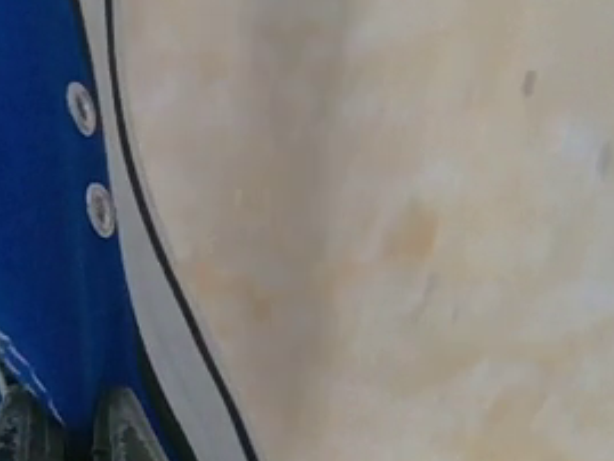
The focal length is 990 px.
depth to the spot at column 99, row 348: 136 millimetres
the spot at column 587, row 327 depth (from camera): 303 millimetres
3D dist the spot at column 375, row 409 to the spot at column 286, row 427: 28 millimetres
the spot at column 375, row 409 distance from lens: 310 millimetres
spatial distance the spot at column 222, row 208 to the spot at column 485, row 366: 95 millimetres
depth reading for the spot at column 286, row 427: 314 millimetres
